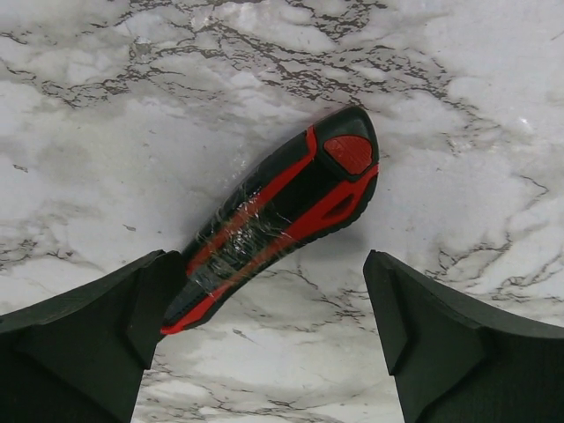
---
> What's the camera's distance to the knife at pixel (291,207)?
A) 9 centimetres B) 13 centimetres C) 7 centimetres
B
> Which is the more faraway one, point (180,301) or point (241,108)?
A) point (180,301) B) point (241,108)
A
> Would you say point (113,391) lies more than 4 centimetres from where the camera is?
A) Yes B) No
A
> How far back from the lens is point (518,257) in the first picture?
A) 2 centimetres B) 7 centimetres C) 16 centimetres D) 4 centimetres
C
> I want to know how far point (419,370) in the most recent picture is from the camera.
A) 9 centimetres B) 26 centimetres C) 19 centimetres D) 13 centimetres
A
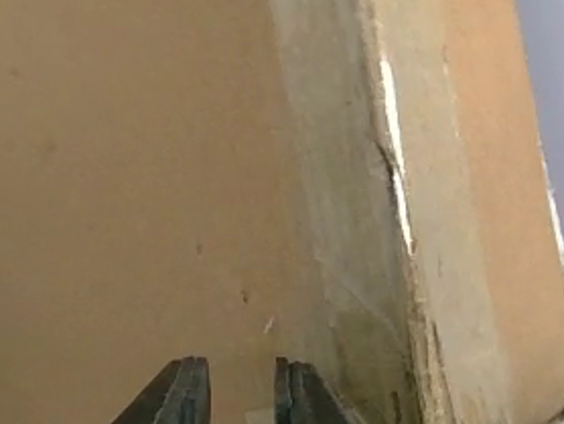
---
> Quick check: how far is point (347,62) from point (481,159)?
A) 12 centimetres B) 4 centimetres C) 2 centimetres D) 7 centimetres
B
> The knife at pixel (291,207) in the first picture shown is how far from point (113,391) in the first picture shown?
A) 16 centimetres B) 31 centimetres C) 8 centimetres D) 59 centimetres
C
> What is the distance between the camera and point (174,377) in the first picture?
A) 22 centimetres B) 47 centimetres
A
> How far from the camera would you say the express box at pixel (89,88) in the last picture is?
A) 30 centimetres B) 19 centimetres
B
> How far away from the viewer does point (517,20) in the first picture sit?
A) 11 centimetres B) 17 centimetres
A
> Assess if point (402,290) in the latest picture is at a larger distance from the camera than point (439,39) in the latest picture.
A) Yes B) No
B
